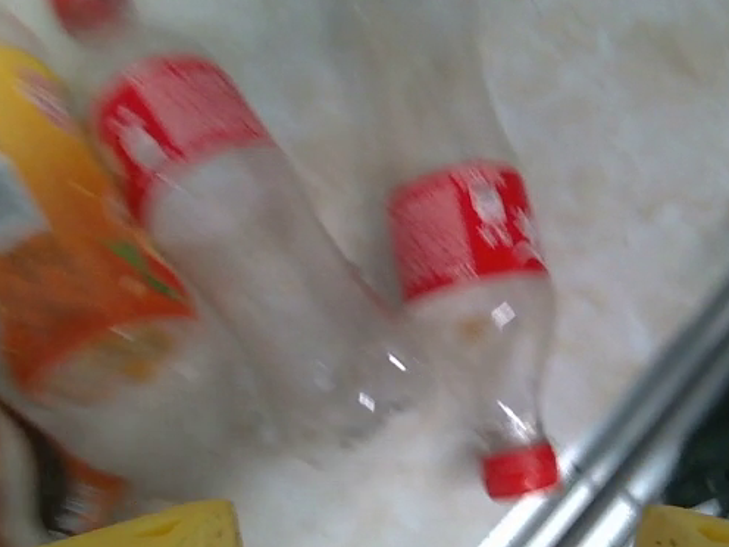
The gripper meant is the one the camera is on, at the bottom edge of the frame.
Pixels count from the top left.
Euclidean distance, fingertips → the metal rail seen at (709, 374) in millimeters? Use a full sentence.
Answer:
The separation between the fingertips and the metal rail seen at (709, 374) measures 234 mm.
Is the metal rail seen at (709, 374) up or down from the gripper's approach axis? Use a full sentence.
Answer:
In gripper coordinates, the vertical direction toward the metal rail seen at (709, 374) is down.
